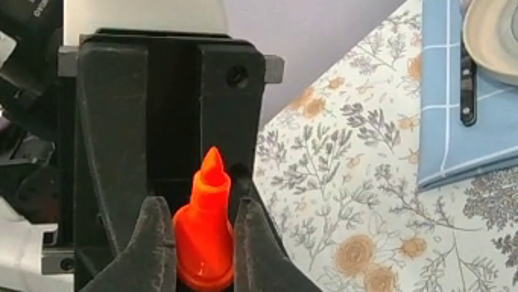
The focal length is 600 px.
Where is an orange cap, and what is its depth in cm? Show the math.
Location: (204, 233)
Endpoints: (200, 170), (206, 291)
Size in pixels = sqrt((206 - 200)**2 + (291 - 170)**2) = 121 px
Real size ~ 2.6 cm
Distance from the camera = focal length * real size / size in pixels = 600 * 2.6 / 121 = 12.9 cm
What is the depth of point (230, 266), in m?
0.128
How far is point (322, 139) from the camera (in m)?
0.645
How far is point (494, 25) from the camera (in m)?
0.549
